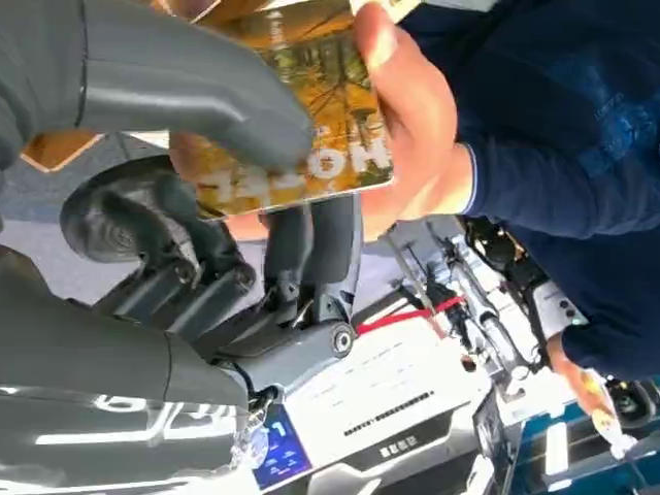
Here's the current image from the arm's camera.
| point (x=621, y=42) distance to camera (centimeters) | 61.2 |
| point (x=461, y=52) camera range (centimeters) | 74.5 |
| range to point (x=598, y=122) (centimeters) | 60.1 |
| depth of point (x=618, y=174) (centimeters) | 59.9 |
